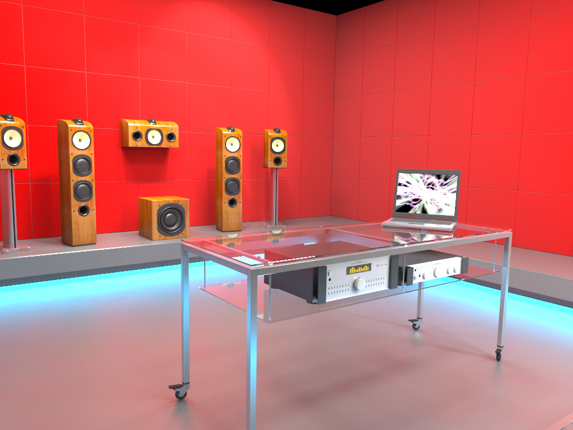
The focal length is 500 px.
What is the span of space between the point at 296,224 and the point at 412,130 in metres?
1.62

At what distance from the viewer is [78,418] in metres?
1.95

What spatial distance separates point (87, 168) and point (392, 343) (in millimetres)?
2828

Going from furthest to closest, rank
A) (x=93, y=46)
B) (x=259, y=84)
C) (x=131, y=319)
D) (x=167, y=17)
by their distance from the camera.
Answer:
(x=259, y=84)
(x=167, y=17)
(x=93, y=46)
(x=131, y=319)

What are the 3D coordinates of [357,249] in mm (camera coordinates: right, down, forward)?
(272, 131, 1893)

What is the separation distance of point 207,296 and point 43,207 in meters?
1.91

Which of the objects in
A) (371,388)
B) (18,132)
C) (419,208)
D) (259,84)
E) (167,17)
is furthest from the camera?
(259,84)

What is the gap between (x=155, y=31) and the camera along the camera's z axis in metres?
4.85

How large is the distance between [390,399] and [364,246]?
0.71 m

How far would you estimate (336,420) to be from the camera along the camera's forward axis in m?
1.97

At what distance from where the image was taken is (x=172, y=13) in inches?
194

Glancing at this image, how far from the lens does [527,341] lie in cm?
286

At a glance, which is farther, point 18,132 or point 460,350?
point 18,132

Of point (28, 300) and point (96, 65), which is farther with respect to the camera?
point (96, 65)

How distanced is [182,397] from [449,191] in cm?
166

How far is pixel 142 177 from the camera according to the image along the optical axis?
4.94m

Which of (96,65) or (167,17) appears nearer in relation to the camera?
(96,65)

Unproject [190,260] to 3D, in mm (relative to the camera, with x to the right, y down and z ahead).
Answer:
(-909, 427, 4703)

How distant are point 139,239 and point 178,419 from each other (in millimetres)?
2756

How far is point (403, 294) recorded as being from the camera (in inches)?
148

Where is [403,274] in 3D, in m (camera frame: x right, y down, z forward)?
(0.49, 0.25, 2.09)

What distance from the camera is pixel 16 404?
2051 mm

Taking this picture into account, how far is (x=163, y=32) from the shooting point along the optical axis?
4.91m
